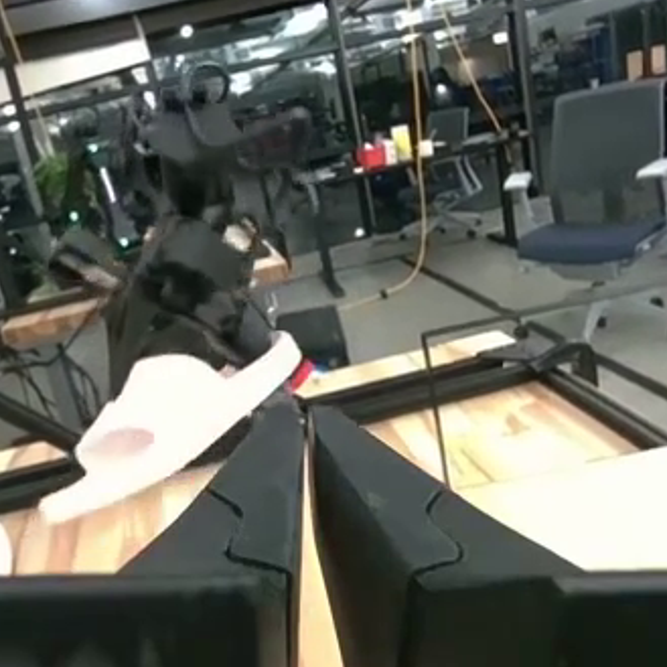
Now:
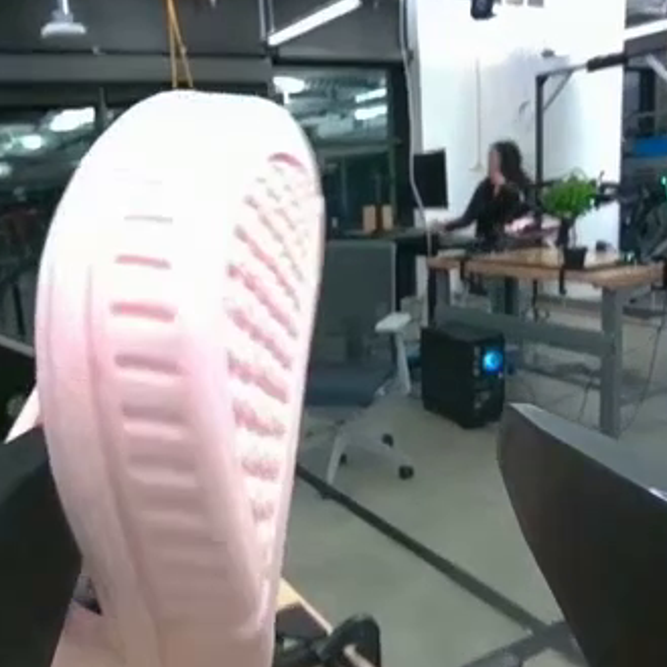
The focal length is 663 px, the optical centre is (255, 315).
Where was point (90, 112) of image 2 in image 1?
[321, 9]
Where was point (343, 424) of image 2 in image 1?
[601, 286]
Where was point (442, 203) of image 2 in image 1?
out of view
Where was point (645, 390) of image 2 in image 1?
out of view
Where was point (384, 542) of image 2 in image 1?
[648, 397]
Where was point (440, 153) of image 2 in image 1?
out of view
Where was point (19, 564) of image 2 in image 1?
on the gripper
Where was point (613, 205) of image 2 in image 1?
out of view
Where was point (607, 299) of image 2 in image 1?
out of view
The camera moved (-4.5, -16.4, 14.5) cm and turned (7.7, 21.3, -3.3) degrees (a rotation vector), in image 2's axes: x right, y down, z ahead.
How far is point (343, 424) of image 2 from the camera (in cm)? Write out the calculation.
Same point in image 1: (601, 286)
Lens distortion: small
With the camera's turn undone = (601, 286) rotated by (-7.7, -21.3, 3.3) degrees = (327, 386)
Shift in y = 386 − 424 = -38 px
Pixels from centre = 386 − 315 = 71 px
Depth = (focal length × move down − pixels from centre × move ahead) ÷ shift = (663 × (-16.4) − 71 × 14.5) ÷ (-38) = (-10873.2 − 1029.5) ÷ (-38) = -11902.7 ÷ (-38) = 313.2 cm
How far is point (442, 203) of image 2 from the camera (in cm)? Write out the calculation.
Same point in image 1: out of view, so can't triangulate
Estimated depth ≈ 415.3 cm
